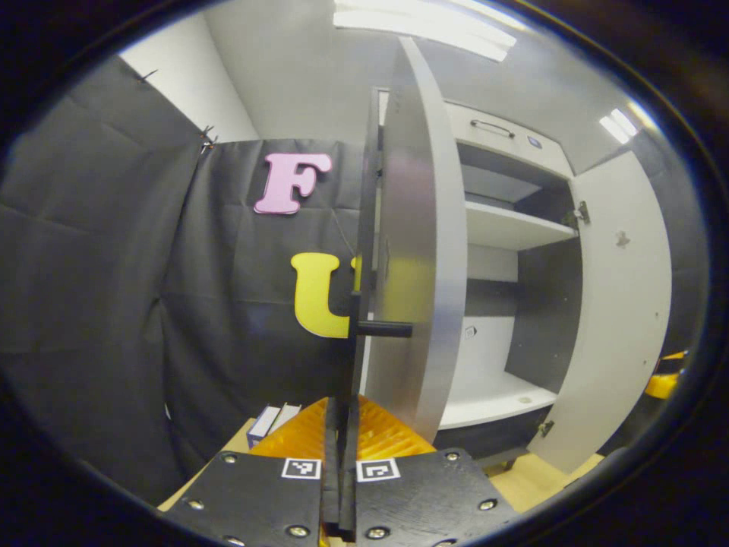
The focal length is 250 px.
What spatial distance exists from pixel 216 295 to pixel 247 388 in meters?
0.342

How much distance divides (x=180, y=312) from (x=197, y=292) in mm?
101

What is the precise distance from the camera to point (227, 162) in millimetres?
660

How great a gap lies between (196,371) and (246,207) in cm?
61.4

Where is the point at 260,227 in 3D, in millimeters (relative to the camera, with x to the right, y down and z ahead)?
(-306, -156, 657)

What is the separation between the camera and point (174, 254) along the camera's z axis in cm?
60.8

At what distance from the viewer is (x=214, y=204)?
643mm

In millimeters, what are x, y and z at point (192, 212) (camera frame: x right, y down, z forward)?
(-554, -232, 624)

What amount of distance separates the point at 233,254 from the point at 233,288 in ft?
0.372

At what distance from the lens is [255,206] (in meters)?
0.663

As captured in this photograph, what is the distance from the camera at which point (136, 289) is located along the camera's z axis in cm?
49.3

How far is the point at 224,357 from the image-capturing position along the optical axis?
0.602m

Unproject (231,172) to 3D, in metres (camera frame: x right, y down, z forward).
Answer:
(-0.437, -0.393, 0.663)

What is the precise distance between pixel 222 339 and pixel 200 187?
0.576m

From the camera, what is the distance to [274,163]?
2.231 feet

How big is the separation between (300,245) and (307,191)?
20.0 cm

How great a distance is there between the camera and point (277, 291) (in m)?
0.642

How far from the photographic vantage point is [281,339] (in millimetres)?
631
